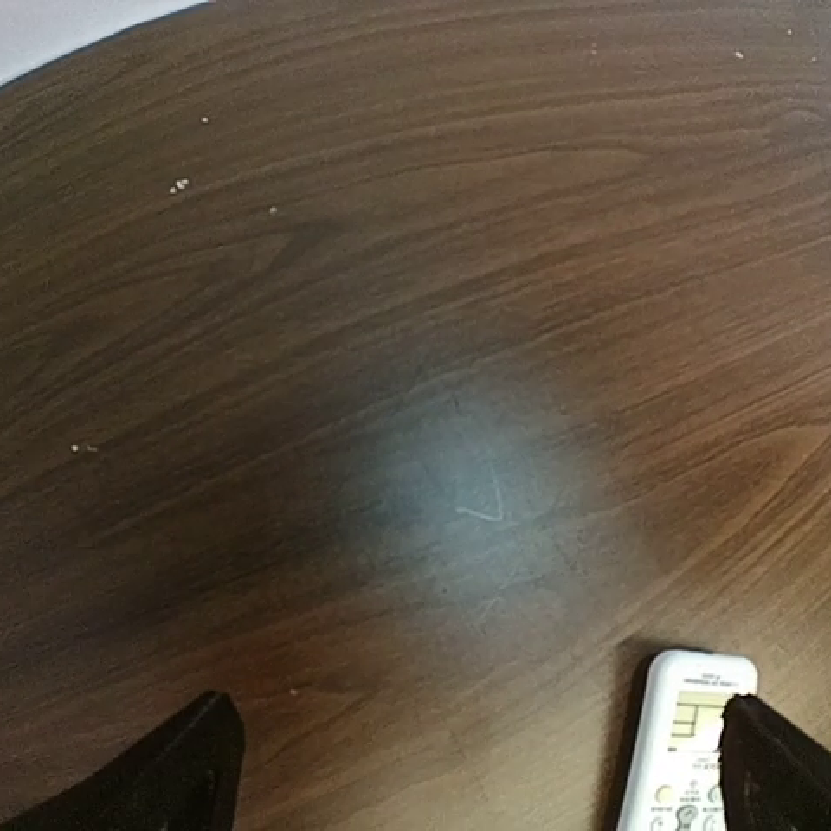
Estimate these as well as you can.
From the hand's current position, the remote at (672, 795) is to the right.
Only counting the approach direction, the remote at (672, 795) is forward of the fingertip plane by 5.3 cm.
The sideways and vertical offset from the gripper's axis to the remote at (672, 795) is 7.7 cm right and 12.2 cm down.
